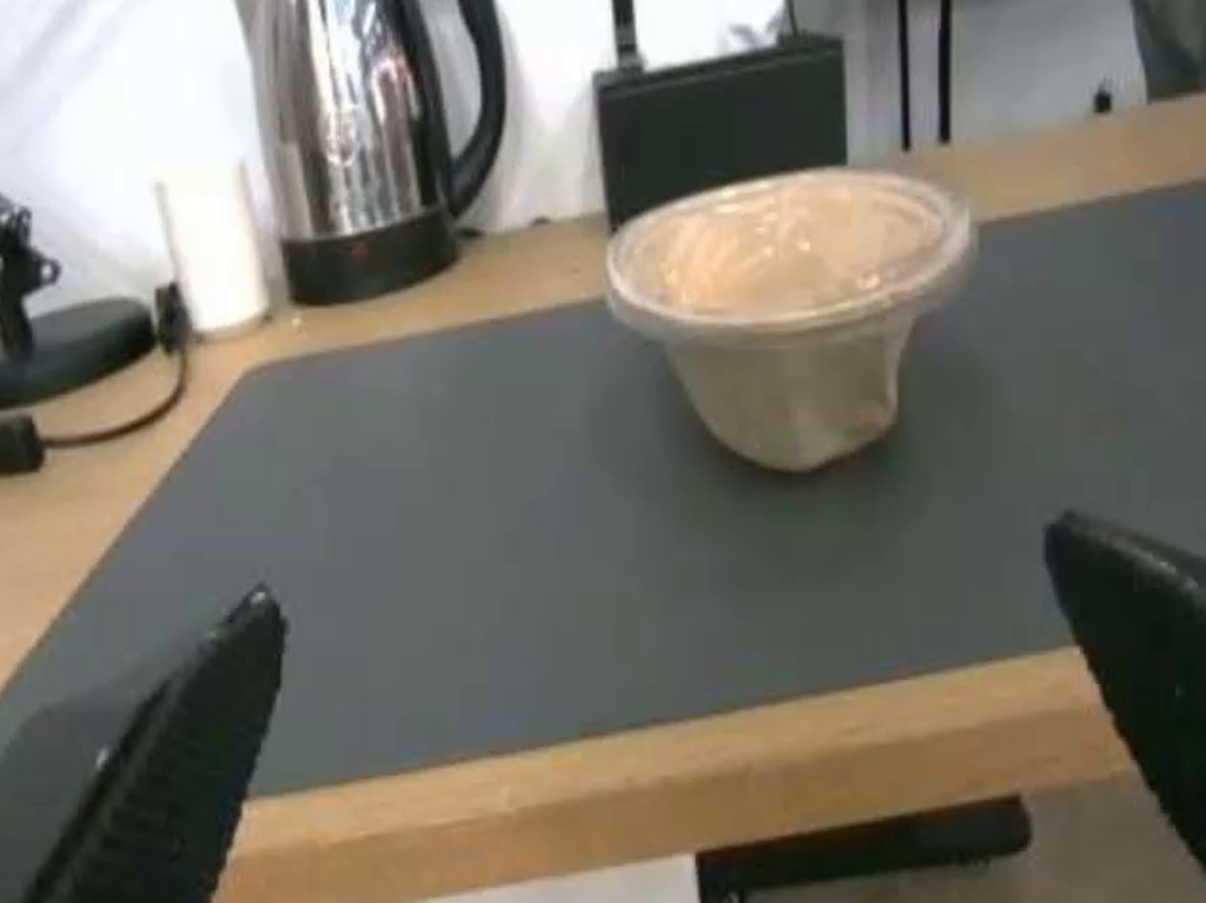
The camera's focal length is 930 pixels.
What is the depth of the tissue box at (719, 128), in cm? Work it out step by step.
True span ~ 20.2 cm
Edges: (601, 150), (845, 105)
Apparent span = sqrt((845 - 601)**2 + (150 - 105)**2) = 248 px
Distance = focal length * true span / apparent span = 930 * 20.2 / 248 = 75.8 cm
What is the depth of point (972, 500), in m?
0.35
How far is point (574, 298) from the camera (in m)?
0.66
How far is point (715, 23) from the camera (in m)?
0.79
